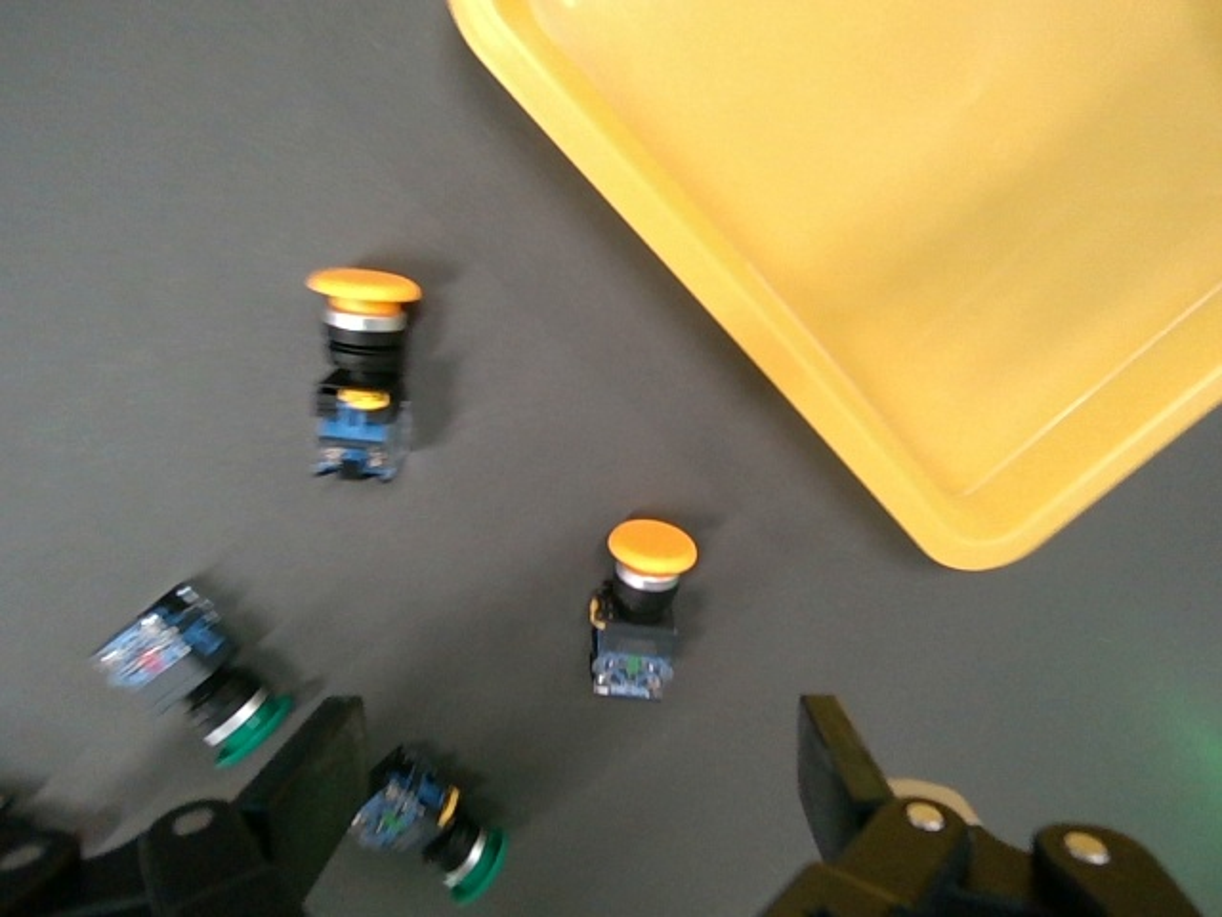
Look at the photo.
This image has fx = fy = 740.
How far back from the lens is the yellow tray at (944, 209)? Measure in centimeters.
29.9 cm

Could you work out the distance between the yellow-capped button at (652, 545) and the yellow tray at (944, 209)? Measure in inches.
7.3 in

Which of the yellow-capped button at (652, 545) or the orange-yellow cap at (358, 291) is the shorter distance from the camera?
The orange-yellow cap

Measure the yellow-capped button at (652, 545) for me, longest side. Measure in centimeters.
3.9 cm

